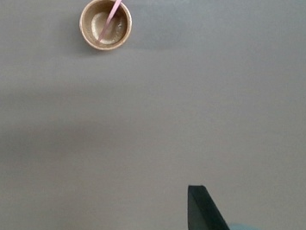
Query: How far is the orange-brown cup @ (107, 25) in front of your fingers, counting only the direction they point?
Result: 42.9 centimetres
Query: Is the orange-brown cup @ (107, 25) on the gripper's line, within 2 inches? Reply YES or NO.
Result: NO
